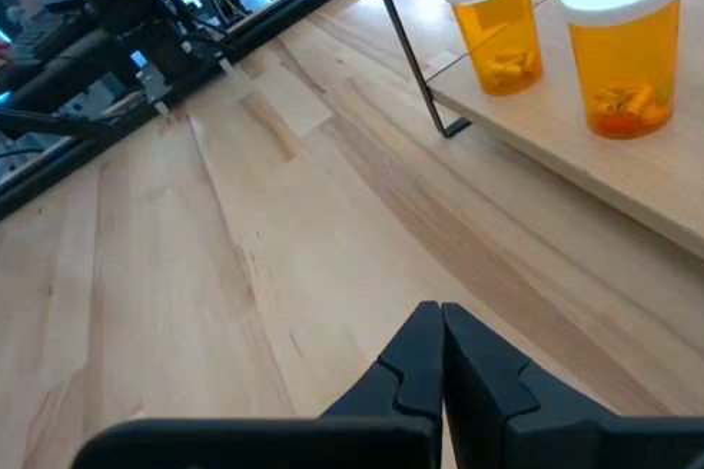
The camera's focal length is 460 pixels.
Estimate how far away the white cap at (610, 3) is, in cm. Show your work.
Actual size ~ 4.0 cm
Edges: (561, 3), (667, 3)
Size in the image = 667 - 561 = 106 px
Depth = focal length * actual size / size in the image = 460 * 4.0 / 106 = 17.4 cm
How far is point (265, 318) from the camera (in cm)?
30.1
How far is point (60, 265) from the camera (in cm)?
47.3
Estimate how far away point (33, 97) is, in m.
0.88
